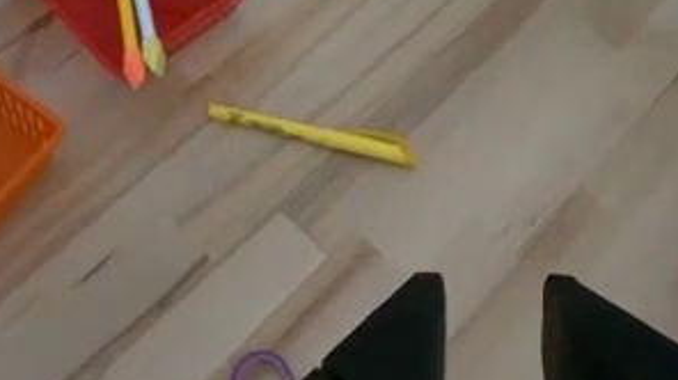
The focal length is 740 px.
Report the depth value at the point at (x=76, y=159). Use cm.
46.6
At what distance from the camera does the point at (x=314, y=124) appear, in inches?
19.5
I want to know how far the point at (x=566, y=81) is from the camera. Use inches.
21.0
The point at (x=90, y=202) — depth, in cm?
46.1
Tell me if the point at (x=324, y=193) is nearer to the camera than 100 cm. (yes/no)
yes
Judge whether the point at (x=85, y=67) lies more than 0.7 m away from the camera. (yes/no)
no
